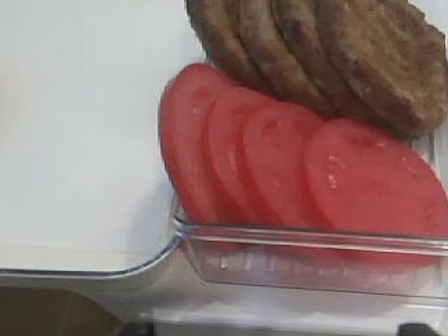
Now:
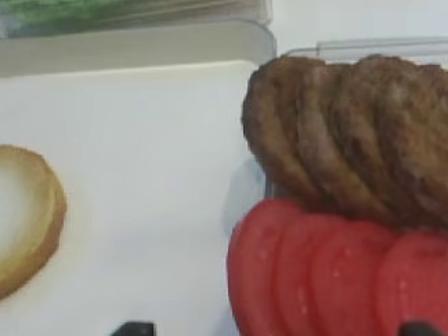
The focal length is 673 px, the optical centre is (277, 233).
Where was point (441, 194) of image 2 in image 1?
[373, 79]
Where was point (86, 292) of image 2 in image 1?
[10, 166]
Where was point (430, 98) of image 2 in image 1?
[369, 1]
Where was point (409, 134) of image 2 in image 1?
[348, 21]
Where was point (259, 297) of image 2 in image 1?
[189, 144]
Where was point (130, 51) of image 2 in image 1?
out of view
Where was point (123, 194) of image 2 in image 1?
[58, 83]
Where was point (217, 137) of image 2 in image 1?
[159, 42]
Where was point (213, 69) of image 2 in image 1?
out of view
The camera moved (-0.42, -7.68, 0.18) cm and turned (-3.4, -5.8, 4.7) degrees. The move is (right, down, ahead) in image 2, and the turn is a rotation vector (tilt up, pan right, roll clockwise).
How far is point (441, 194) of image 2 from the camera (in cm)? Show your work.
In image 1: (373, 79)
Lens distortion: small
Without the rotation = (373, 79) rotated by (3.4, 5.8, -4.7) degrees = (431, 22)
Disparity in y = 22 − 194 = -172 px
Pixels from centre = 22 − 233 = -211 px
Depth = (focal length × move down − pixels from centre × move ahead) ÷ disparity = (673 × (-7.68) − (-211) × 0.18) ÷ (-172) = (-5168.64 − (-37.98)) ÷ (-172) = -5130.66 ÷ (-172) = 29.8 cm
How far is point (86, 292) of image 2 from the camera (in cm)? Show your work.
In image 1: (10, 166)
Lens distortion: small
Without the rotation = (10, 166) rotated by (3.4, 5.8, -4.7) degrees = (79, 147)
Disparity in y = 147 − 292 = -145 px
Pixels from centre = 147 − 233 = -86 px
Depth = (focal length × move down − pixels from centre × move ahead) ÷ disparity = (673 × (-7.68) − (-86) × 0.18) ÷ (-145) = (-5168.64 − (-15.48)) ÷ (-145) = -5153.16 ÷ (-145) = 35.5 cm
